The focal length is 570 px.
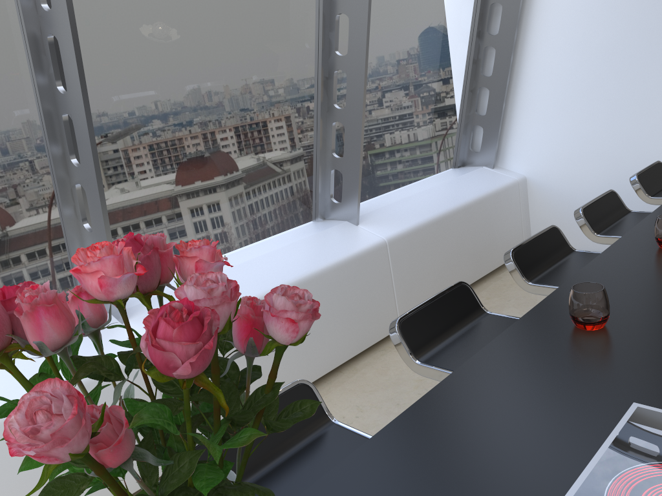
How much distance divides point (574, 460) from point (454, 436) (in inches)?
8.8

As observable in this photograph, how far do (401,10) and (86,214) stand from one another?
228 centimetres

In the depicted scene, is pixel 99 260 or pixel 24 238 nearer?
pixel 99 260

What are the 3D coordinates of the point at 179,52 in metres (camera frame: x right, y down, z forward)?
(-0.70, -0.90, 2.64)

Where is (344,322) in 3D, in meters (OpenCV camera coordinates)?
(0.07, 0.42, 3.21)

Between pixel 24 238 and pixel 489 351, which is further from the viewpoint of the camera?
pixel 24 238

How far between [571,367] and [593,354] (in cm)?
8

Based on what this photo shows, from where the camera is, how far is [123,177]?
266 centimetres

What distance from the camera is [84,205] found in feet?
8.34

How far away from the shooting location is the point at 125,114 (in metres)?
2.55

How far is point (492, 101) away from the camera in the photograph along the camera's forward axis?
14.3ft

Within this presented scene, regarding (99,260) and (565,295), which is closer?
(99,260)

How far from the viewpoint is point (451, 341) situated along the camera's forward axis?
5.79 feet

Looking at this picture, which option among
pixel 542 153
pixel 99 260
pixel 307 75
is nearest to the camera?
pixel 99 260

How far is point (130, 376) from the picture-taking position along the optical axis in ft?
7.80

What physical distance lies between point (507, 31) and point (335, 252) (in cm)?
218

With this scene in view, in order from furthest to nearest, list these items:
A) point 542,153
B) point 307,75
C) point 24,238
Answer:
point 542,153 → point 307,75 → point 24,238

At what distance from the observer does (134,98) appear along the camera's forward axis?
8.40 ft

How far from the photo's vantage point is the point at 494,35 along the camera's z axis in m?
4.18

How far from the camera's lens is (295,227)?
360cm

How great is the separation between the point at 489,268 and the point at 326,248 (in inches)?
59.5

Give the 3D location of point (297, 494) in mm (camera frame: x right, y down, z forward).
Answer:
(-71, 524, 1218)

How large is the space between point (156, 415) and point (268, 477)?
896mm
